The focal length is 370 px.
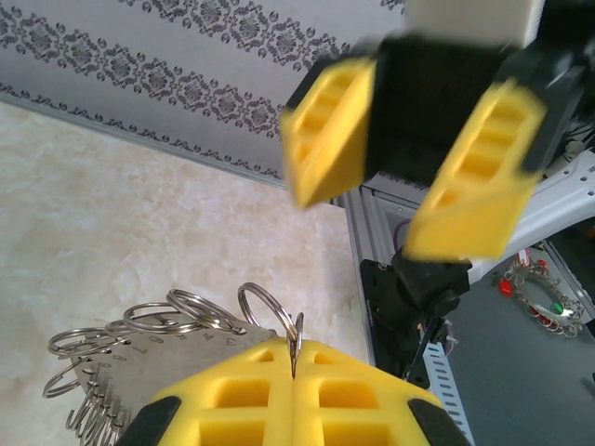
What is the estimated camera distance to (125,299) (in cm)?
40.0

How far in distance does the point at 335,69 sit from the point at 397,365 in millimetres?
415

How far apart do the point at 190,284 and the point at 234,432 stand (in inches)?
15.82

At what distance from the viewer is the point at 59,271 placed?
0.394 m

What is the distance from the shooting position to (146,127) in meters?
0.667

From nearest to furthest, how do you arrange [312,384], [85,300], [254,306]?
[312,384] → [85,300] → [254,306]

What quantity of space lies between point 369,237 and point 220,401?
1.940ft

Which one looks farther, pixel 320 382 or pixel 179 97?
pixel 179 97

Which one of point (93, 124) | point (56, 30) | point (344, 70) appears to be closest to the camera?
point (344, 70)

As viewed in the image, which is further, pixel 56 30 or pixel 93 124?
pixel 93 124

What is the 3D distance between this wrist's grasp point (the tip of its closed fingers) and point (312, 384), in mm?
25

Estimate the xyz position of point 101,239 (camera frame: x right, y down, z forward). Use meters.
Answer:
(-0.230, 0.016, 0.442)

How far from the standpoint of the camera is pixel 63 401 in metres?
0.315

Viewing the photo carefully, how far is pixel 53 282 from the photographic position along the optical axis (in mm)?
383

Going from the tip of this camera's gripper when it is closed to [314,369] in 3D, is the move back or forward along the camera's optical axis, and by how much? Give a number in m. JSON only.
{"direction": "back", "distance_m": 0.019}

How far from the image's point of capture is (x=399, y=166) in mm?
187

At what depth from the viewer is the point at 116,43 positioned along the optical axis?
56.8cm

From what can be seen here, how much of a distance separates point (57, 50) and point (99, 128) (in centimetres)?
13.1

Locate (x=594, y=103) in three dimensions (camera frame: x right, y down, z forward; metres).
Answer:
(0.179, -0.072, 0.213)

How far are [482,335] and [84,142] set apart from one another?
2.248 feet

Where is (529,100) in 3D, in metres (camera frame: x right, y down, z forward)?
(0.079, -0.041, 0.119)

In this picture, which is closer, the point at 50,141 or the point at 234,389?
the point at 234,389

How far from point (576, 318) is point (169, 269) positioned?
0.749 metres

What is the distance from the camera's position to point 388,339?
0.489 metres

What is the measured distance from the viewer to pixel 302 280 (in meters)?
0.516

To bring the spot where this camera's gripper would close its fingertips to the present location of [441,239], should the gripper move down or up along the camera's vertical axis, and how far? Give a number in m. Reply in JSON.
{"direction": "up", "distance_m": 0.030}

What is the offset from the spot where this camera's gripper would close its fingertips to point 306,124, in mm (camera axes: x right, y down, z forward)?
(5, -74, 50)
